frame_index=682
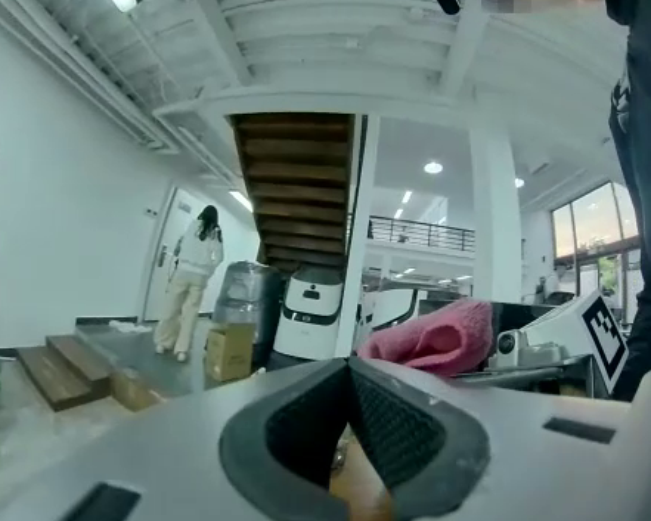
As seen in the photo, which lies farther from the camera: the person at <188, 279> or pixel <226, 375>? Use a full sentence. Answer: In this photo, of the person at <188, 279> and pixel <226, 375>, the more distant one is the person at <188, 279>.
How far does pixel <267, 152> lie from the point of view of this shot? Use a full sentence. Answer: As far as I can tell, pixel <267, 152> is 7.6 ft from the camera.
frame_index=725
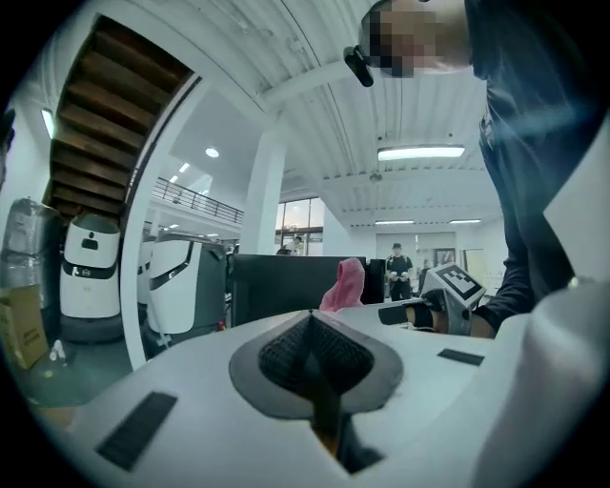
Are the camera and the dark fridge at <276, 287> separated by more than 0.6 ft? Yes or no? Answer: Yes
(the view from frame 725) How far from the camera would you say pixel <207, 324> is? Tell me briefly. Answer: Pixel <207, 324> appears at a camera distance of 3.5 ft.
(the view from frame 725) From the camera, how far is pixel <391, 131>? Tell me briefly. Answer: In camera coordinates, pixel <391, 131> has a depth of 5.0 ft.
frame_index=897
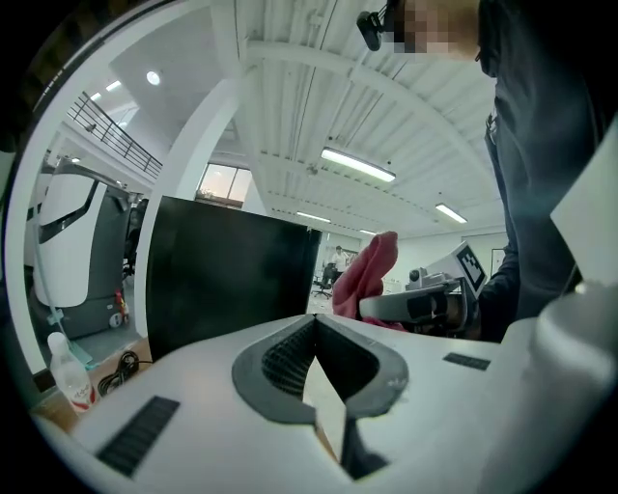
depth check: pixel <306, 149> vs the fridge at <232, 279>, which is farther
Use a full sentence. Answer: Between the fridge at <232, 279> and pixel <306, 149>, the one that lies farther from the camera is pixel <306, 149>.
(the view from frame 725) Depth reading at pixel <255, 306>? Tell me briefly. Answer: The camera sees pixel <255, 306> at a depth of 1.1 ft.
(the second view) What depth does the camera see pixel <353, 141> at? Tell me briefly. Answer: From the lens, pixel <353, 141> is about 6.1 ft away.
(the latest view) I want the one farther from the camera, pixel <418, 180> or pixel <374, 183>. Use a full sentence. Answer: Between pixel <418, 180> and pixel <374, 183>, the object deeper in the scene is pixel <374, 183>.
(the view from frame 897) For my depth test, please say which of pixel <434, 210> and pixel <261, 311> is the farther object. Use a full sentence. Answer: Of pixel <434, 210> and pixel <261, 311>, the camera is farther from pixel <434, 210>.
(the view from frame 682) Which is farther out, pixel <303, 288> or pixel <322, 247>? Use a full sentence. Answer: Of the pair pixel <303, 288> and pixel <322, 247>, the one farther out is pixel <322, 247>.
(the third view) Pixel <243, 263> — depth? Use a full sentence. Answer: Seen from the camera, pixel <243, 263> lies at a depth of 1.0 ft.
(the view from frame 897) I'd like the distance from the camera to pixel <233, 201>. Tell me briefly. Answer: The z-distance from the camera to pixel <233, 201> is 20.5 ft.
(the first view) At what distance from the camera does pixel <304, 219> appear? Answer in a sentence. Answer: The distance from the camera to pixel <304, 219> comes out to 9.9 ft.
